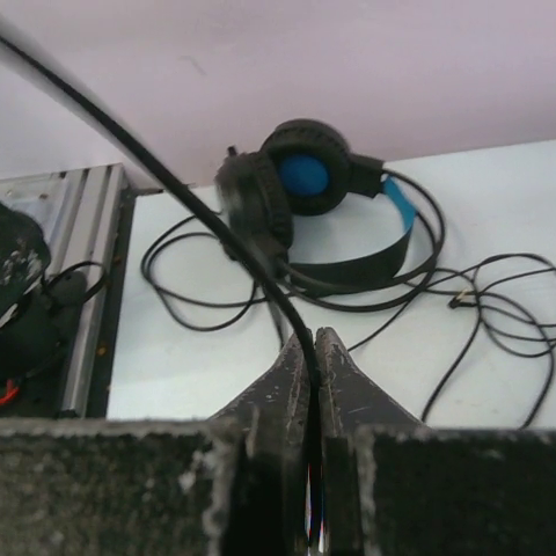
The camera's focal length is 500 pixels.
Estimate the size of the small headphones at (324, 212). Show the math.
Actual size ≈ 17.7 cm
Edge pixels: (244, 152), (399, 268)
Apparent size = √((399 - 244)² + (268 - 152)²) = 194 px
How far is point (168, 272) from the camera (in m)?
0.497
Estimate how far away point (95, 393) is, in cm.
40.2
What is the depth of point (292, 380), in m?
0.100
